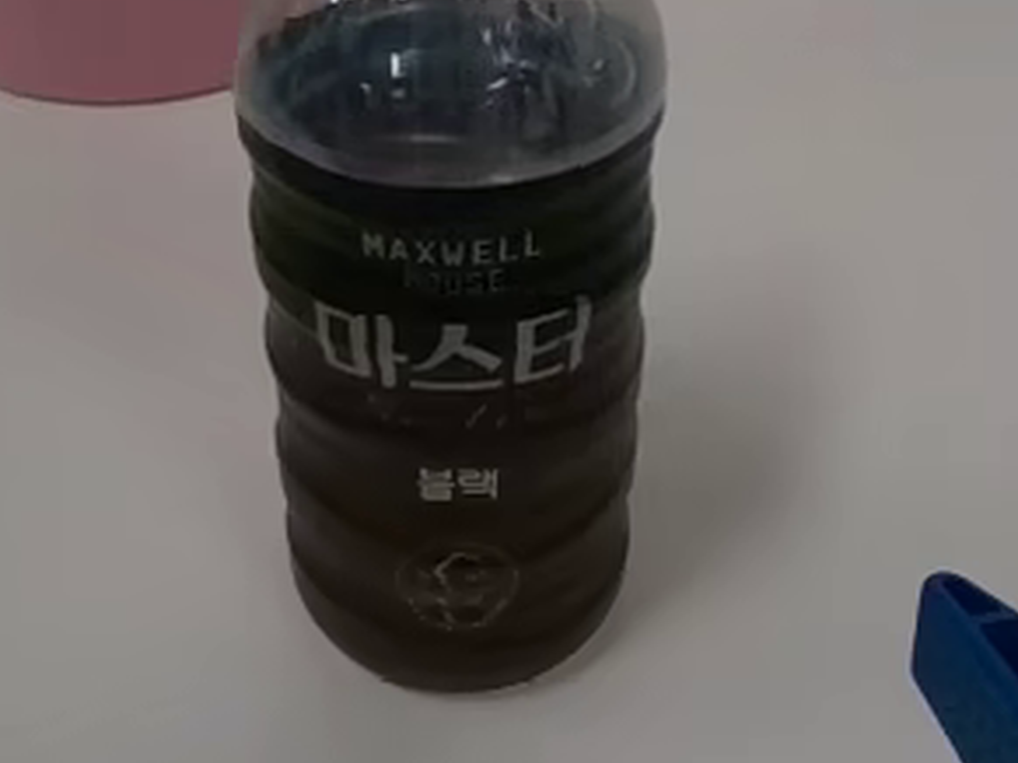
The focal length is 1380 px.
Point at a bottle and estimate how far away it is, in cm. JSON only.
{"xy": [449, 127], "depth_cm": 19.4}
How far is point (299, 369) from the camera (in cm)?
23.2
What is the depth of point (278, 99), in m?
0.203
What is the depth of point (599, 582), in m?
0.264
